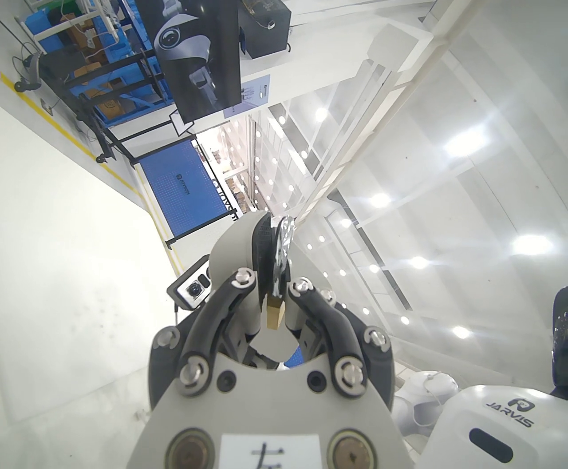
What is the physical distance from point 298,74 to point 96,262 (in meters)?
4.186

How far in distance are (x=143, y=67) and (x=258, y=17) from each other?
67.43 inches

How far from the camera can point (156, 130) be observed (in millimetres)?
3097

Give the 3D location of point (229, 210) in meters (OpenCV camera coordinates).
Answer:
(-0.743, -0.386, 3.390)

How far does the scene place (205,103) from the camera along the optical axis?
8.200ft

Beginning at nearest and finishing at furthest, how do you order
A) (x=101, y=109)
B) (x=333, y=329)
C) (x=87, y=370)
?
1. (x=333, y=329)
2. (x=87, y=370)
3. (x=101, y=109)

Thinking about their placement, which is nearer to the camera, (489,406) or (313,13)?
(489,406)

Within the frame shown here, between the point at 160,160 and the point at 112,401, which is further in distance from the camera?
the point at 160,160

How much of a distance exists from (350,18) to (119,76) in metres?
3.689

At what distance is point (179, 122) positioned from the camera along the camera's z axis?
275.7 centimetres

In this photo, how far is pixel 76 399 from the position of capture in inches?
7.91

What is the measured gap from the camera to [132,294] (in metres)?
0.402

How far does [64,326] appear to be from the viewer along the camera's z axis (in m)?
0.228

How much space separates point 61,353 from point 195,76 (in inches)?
105.40

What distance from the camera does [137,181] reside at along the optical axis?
3283 mm

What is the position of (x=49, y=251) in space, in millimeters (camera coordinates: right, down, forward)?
(-292, 22, 254)

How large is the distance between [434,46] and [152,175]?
19.929 feet

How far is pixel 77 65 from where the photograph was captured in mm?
1542

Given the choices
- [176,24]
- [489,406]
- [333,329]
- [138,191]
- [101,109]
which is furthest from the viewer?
[138,191]

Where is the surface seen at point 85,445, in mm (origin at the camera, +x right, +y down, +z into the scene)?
(-191, 212, 184)

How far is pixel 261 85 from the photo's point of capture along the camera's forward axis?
3271 mm

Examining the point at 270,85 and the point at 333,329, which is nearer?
the point at 333,329

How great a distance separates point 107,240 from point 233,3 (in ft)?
7.735
